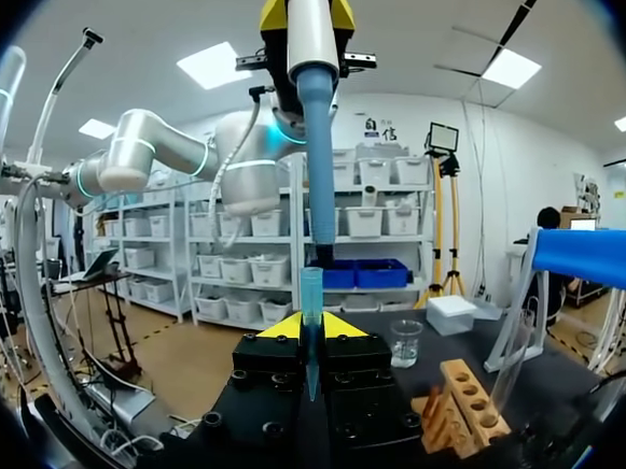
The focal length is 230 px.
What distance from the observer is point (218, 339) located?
6.131ft

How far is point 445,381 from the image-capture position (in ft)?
0.956

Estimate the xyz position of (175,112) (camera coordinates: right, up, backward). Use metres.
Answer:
(-1.903, 1.676, -2.375)

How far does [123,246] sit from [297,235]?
2601mm

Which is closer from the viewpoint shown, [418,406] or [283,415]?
[283,415]

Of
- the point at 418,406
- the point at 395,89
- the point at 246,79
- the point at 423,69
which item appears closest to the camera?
the point at 418,406

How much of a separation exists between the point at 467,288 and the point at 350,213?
1.698 m

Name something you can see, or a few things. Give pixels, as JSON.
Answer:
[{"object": "beaker", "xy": [405, 341]}, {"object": "rack", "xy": [460, 406]}]

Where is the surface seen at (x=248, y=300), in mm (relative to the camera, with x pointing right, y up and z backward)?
(-625, -641, -2076)

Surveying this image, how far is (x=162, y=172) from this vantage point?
226.8 cm

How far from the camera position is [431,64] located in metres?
1.546

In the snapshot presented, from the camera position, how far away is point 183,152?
1.631ft

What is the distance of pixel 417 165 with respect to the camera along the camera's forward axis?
169.9cm

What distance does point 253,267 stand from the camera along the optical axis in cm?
186.9

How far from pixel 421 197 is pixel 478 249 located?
0.971m

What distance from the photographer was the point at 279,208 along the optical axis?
7.766 ft

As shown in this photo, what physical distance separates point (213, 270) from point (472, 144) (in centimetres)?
325.0

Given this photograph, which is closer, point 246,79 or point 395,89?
point 246,79
